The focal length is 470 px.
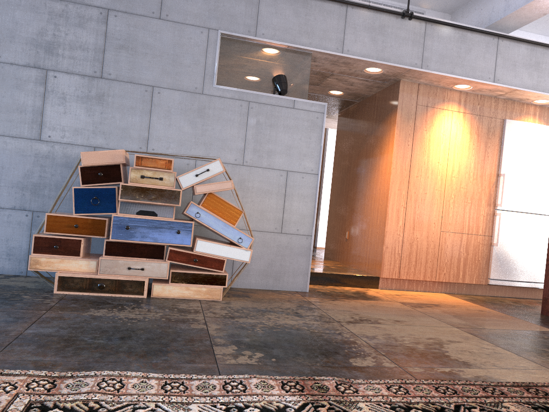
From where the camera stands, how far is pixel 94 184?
416cm

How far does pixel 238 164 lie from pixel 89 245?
1704 mm

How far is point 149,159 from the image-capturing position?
4161mm

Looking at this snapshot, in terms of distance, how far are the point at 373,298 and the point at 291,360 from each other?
2.77m

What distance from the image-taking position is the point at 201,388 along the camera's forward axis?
2175 millimetres

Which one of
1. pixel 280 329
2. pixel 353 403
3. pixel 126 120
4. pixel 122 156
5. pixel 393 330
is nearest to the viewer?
pixel 353 403

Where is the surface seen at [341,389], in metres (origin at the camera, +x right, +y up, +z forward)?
(0.23, -0.85, 2.33)

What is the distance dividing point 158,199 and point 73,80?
5.37 ft

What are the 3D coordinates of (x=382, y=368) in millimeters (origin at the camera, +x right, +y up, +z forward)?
(521, -900, 2814)

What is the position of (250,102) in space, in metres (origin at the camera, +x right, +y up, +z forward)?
(-0.48, 1.23, 5.15)

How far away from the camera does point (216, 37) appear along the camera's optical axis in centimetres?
504

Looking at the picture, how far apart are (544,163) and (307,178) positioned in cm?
359

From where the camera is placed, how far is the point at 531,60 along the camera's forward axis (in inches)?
237

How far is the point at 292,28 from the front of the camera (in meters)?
5.24

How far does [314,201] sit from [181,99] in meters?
1.81

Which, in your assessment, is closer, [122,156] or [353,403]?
[353,403]

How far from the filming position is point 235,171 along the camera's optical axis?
5133 millimetres

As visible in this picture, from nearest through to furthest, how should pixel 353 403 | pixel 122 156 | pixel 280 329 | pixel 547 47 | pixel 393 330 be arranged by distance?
pixel 353 403, pixel 280 329, pixel 393 330, pixel 122 156, pixel 547 47

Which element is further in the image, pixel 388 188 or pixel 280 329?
pixel 388 188

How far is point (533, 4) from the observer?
5.33m

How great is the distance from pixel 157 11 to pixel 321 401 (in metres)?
4.31

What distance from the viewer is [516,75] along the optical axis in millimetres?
5968

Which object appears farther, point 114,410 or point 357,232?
point 357,232
